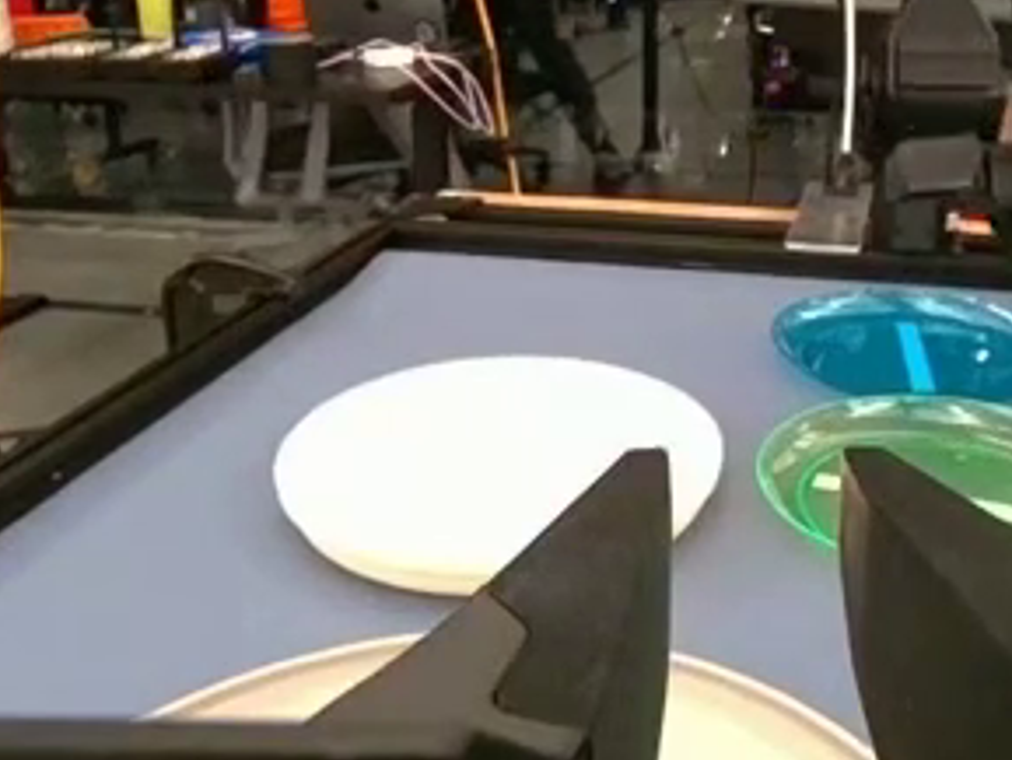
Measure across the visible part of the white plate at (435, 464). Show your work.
Real size ≈ 18.2 cm
Edge pixels: (296, 521), (701, 407)
Size in pixels = √((701 - 296)² + (521 - 407)²) = 421 px
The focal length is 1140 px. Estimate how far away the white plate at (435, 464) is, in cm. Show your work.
Depth = focal length · real size / size in pixels = 1140 · 18.2 / 421 = 49.3 cm
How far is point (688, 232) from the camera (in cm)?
79.7
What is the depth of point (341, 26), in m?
1.90
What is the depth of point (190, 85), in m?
1.89
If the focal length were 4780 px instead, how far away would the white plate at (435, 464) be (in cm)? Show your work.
Depth = focal length · real size / size in pixels = 4780 · 18.2 / 421 = 206.6 cm
